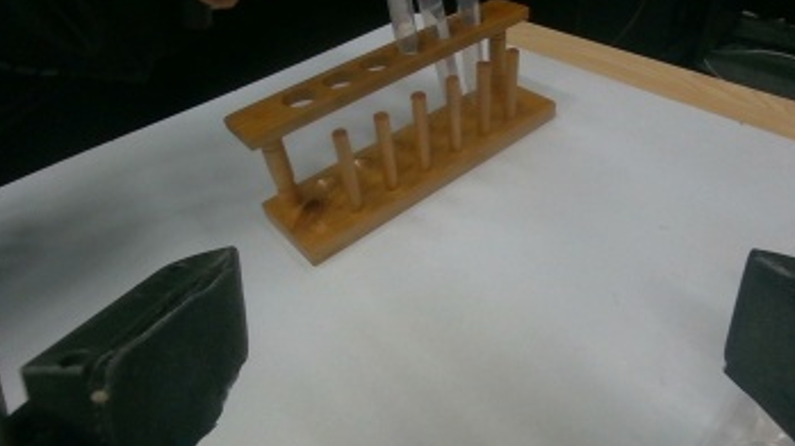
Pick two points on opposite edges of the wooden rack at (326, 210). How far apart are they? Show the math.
Actual size: about 19.2 cm
Edges: (277, 186), (516, 79)
Apparent size = sqrt((516 - 277)^2 + (186 - 79)^2) = 262 px
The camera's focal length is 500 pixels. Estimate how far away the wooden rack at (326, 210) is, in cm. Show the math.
Distance = focal length * actual size / apparent size = 500 * 19.2 / 262 = 36.6 cm
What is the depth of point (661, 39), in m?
1.48
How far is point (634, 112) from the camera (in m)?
0.41
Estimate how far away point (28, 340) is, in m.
0.29
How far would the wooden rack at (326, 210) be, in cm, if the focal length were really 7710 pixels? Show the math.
Distance = focal length * actual size / apparent size = 7710 * 19.2 / 262 = 565.0 cm
